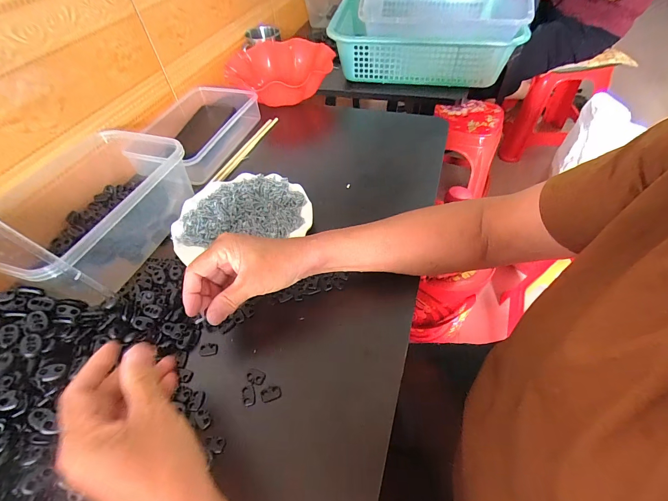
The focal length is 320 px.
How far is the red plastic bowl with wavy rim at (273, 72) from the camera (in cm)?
68.7
